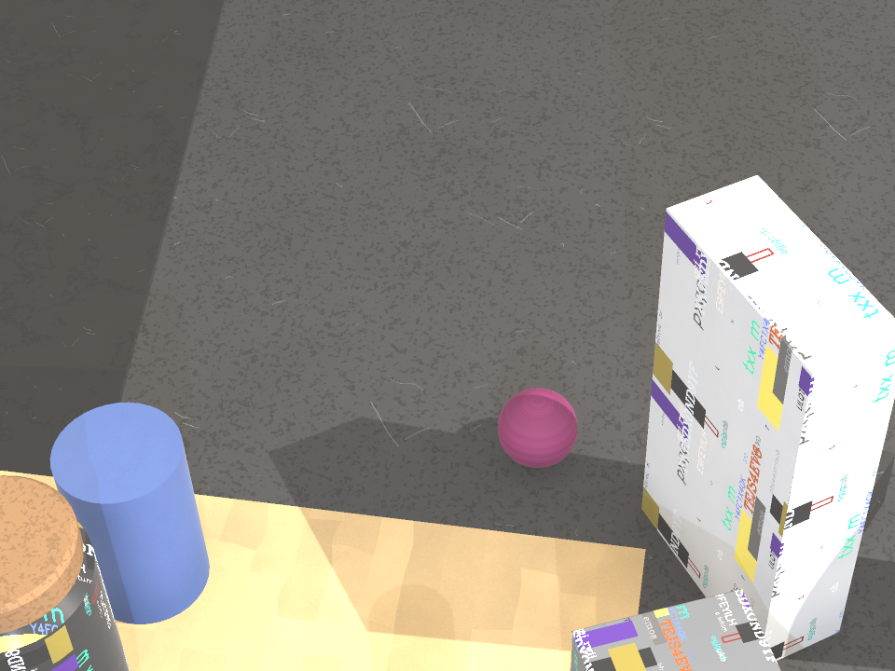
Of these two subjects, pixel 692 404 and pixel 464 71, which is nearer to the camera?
pixel 692 404

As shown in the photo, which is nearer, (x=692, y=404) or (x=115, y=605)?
(x=692, y=404)

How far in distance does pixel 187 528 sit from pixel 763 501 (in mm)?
238

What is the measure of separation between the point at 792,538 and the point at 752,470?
30 mm

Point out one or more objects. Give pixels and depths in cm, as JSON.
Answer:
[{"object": "box", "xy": [764, 410], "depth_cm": 62.1}, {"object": "ball", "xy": [537, 428], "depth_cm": 76.3}]

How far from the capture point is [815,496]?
2.083ft

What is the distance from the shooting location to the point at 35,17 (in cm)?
242.6

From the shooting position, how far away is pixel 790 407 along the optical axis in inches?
23.70

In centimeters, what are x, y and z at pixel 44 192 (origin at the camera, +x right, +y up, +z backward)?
(-51.1, 18.1, -216.3)

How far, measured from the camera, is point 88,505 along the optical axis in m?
0.678

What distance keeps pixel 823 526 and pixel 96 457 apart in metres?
0.289

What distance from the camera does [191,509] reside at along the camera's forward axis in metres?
0.714

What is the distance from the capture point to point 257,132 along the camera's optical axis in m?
0.964

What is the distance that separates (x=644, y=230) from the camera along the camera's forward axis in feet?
2.946

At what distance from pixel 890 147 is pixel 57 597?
549mm

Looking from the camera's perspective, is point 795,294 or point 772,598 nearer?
point 795,294

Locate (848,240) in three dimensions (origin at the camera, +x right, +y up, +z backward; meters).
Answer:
(0.209, 0.049, -0.888)

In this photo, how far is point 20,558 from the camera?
1.934ft
